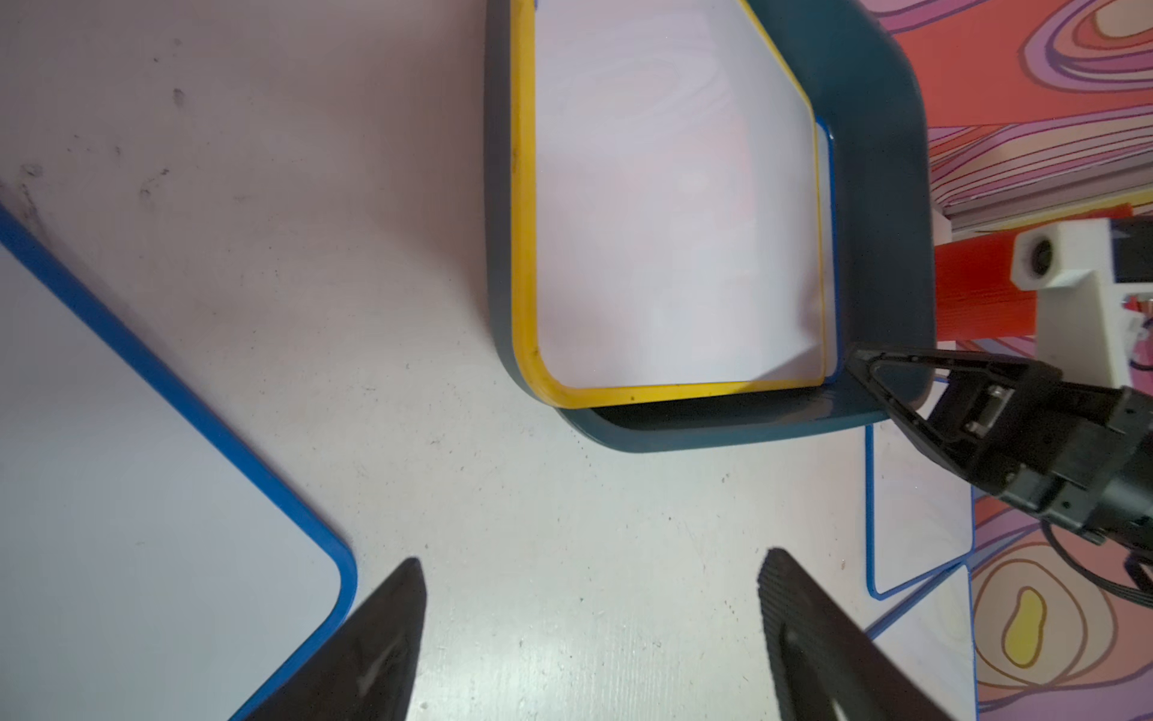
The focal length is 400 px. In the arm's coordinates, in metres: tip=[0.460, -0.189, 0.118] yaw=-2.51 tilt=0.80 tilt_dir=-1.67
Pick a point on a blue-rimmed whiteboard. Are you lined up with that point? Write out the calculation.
Blue-rimmed whiteboard: pixel (178, 587)
Spot straight below the gripper: (449, 497)
Offset right in the image ≈ -0.086 m
Offset up in the image ≈ -0.015 m
Image right, in the arm's axes = (cos(yaw), sin(yaw)) = (cos(-2.51), sin(-2.51)) = (-0.807, -0.590)
Image up, in the arm's axes = (-sin(yaw), cos(yaw)) = (0.590, -0.807)
Move = offset right * image right + offset up * image up = -0.086 * (-0.807, -0.590) + (-0.015) * (0.590, -0.807) = (0.061, 0.063) m
Goal = tip + move = (0.460, -0.189) + (0.061, 0.063) = (0.521, -0.126) m
Length of the move = sqrt(0.061^2 + 0.063^2) = 0.088 m
Lined up (within 0.02 m)? 0.088 >= 0.02, so no
